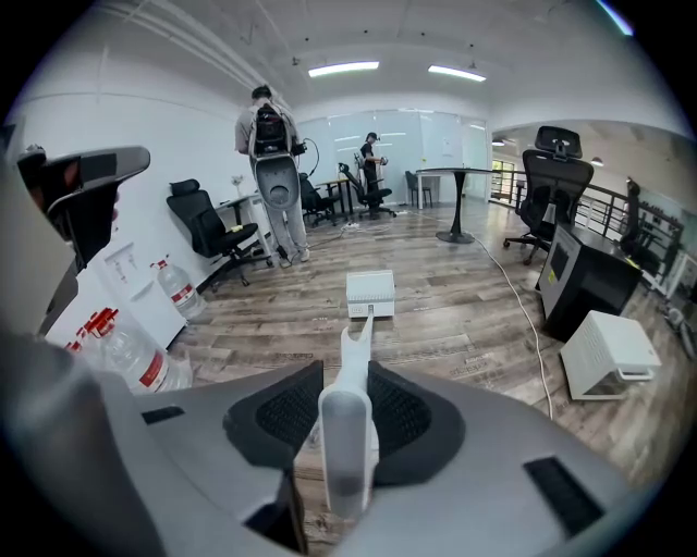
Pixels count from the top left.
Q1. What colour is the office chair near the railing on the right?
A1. The chair is black.

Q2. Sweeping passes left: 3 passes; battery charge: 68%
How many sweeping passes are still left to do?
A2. 3 passes

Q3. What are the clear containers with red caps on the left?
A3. They are large plastic water bottles.

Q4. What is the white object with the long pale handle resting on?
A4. It is resting on the wood-patterned floor.

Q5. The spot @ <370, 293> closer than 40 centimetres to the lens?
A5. no

